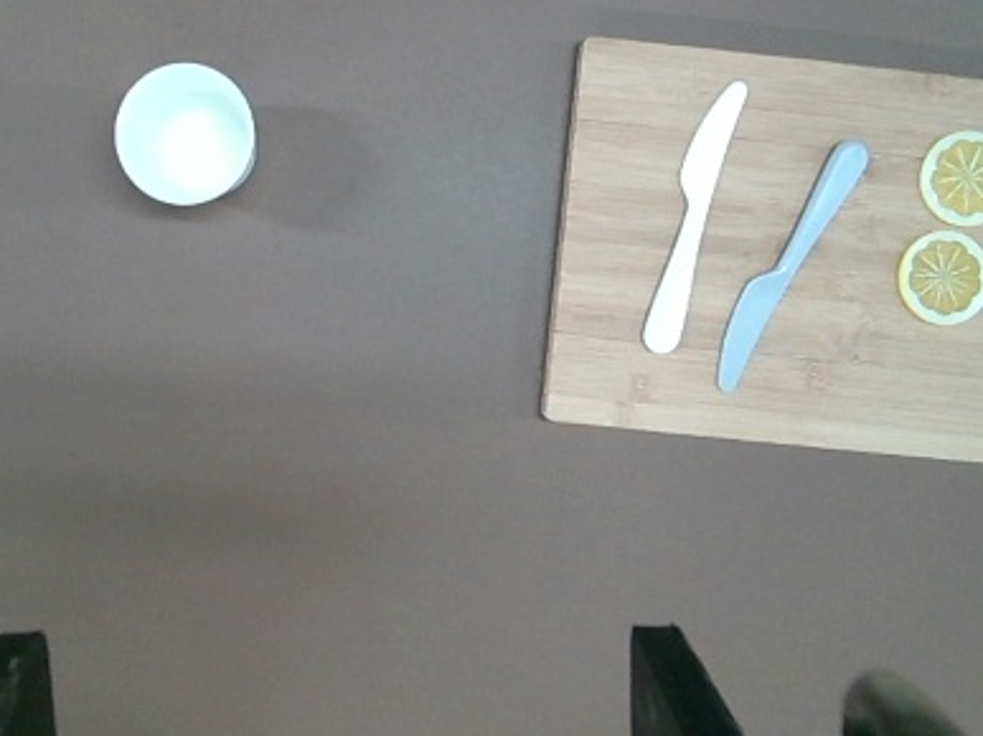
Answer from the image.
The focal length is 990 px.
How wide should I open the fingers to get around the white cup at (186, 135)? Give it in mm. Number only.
77
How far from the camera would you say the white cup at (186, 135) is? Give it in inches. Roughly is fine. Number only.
23
